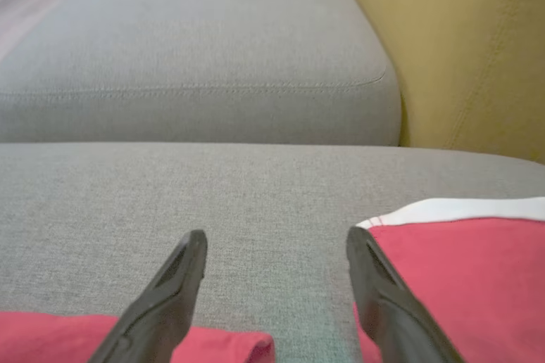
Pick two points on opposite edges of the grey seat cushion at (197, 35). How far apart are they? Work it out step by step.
Physical span ≈ 48.4 cm
Opposite edges: (27, 35), (375, 37)
Span in pixels = √((375 − 27)² + (37 − 35)²) = 348 px
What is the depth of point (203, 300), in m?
0.17
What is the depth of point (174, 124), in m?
0.42
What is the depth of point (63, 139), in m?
0.42
